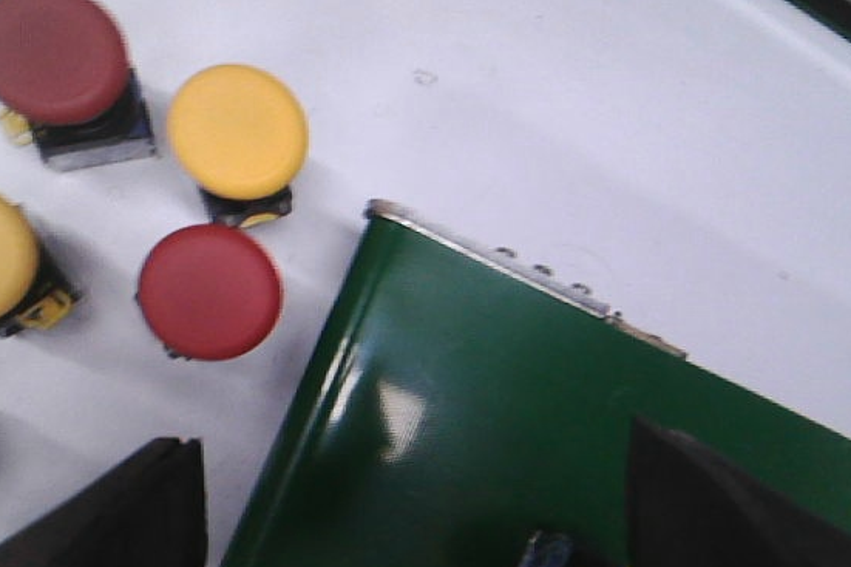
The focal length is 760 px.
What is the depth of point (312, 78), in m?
0.293
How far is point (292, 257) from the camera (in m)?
0.287
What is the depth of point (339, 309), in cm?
22.8
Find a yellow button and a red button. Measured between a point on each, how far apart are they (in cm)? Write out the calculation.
Yellow button: pixel (237, 125), depth ≈ 21.2 cm
Red button: pixel (51, 57), depth ≈ 20.1 cm
Offset in the image plane ≈ 4.8 cm
Depth offset = 21.2 − 20.1 = 1.1 cm
Straight-line distance = √(offset in the image plane² + depth offset²) = √(4.8² + 1.1²) = 4.9 cm
